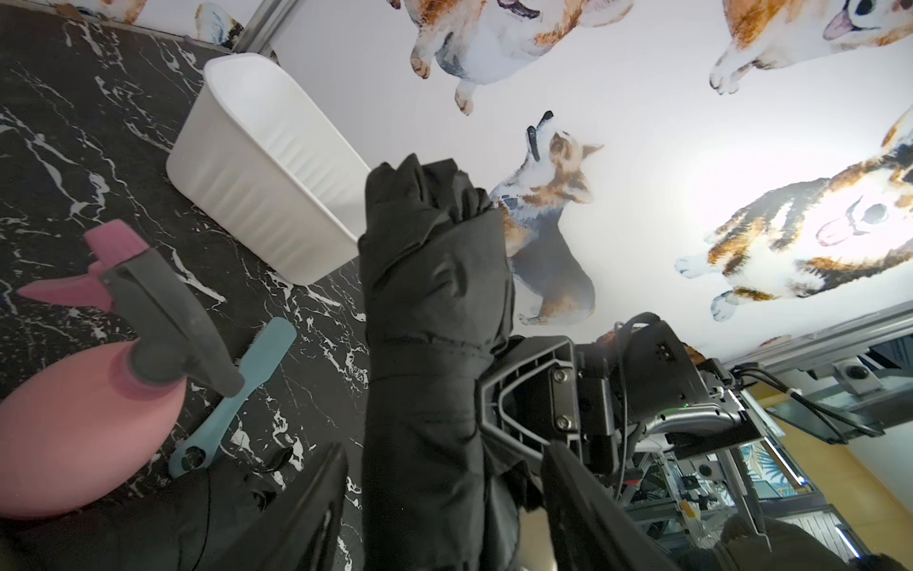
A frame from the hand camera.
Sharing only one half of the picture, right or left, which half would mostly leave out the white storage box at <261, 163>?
right
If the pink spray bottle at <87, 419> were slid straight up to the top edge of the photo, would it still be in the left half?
yes
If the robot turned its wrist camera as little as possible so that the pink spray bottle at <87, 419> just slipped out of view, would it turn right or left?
right
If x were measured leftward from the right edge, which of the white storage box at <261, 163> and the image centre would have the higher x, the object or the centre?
the object
